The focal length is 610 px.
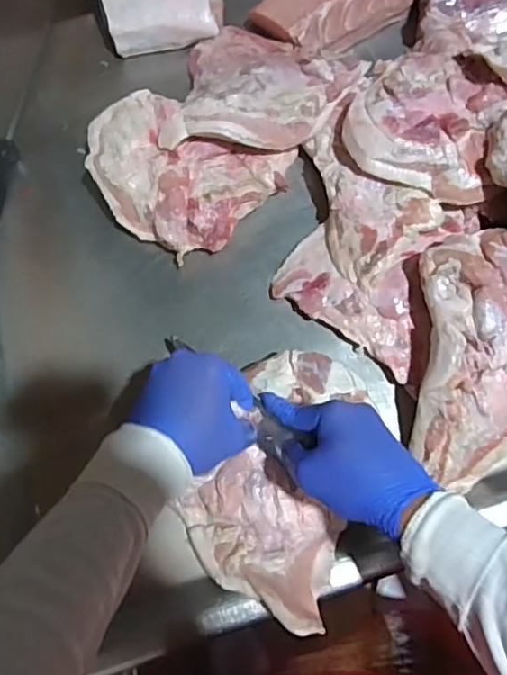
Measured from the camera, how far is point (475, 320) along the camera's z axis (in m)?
0.573

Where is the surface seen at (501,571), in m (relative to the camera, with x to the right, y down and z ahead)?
(0.150, 0.140, 0.397)

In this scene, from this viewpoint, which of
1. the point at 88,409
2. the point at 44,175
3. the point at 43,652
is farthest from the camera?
the point at 44,175

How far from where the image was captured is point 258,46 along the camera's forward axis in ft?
2.446

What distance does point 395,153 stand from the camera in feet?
2.044

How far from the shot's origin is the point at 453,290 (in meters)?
0.575

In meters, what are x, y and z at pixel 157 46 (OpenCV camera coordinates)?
(-0.130, -0.393, 0.772)

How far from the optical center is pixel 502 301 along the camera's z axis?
1.876 ft

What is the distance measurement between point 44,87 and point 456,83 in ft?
1.760

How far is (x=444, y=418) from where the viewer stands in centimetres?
57.2

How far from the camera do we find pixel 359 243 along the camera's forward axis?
0.629 metres

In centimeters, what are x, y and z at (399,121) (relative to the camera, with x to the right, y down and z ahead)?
(15.4, -22.8, 62.1)

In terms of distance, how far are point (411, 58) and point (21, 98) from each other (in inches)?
20.39

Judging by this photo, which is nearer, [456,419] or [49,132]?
[456,419]

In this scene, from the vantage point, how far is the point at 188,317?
669mm

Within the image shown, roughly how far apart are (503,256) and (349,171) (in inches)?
7.19

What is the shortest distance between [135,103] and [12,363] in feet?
1.064

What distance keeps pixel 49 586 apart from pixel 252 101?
1.666ft

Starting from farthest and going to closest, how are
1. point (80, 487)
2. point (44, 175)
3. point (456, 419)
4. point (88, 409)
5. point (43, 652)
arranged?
point (44, 175)
point (88, 409)
point (456, 419)
point (80, 487)
point (43, 652)

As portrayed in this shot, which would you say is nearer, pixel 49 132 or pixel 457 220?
pixel 457 220

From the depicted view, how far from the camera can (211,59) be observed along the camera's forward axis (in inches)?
29.44

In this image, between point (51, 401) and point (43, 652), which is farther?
point (51, 401)

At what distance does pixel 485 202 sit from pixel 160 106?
384mm
